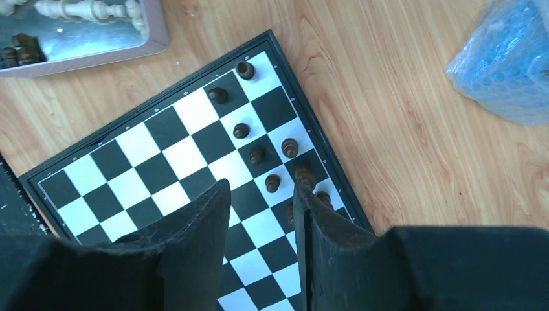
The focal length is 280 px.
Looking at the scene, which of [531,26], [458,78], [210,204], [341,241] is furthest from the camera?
[458,78]

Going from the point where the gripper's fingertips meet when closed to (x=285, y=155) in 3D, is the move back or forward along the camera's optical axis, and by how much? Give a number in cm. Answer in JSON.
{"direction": "forward", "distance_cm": 12.1}

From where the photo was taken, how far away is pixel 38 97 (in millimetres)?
307

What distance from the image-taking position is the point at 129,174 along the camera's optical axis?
0.297 metres

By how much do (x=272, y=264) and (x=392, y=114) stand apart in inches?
8.23

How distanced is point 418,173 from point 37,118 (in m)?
0.433

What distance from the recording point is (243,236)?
0.305 m

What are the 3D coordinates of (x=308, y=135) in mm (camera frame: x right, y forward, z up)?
(37, 283, 19)

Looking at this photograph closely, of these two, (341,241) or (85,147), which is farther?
(85,147)

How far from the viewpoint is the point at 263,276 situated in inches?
12.36

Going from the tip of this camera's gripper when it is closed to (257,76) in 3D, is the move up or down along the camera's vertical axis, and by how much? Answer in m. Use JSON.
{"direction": "up", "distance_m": 0.094}

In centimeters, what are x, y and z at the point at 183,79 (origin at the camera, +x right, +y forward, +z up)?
(-8.8, 27.6, 7.4)

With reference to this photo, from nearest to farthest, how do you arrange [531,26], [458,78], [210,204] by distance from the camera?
[210,204] < [531,26] < [458,78]

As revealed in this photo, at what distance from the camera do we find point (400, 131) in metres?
0.299

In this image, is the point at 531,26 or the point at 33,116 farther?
the point at 33,116

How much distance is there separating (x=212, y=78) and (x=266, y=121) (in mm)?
68

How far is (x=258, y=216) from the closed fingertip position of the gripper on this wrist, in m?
0.159

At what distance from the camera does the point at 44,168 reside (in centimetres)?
29.9

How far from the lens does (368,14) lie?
27.8 cm

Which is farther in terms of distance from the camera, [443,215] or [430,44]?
[443,215]

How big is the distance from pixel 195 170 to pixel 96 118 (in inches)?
5.11

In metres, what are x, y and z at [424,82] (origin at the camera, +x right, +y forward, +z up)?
(0.159, 0.288, 0.074)

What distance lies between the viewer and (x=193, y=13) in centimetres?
28.4

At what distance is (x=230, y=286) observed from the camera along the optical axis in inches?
12.50

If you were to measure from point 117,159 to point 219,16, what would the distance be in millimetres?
184

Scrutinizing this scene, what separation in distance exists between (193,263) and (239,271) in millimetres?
254

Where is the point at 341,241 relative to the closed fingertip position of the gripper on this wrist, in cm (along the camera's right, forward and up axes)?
(2.4, -7.9, -0.4)
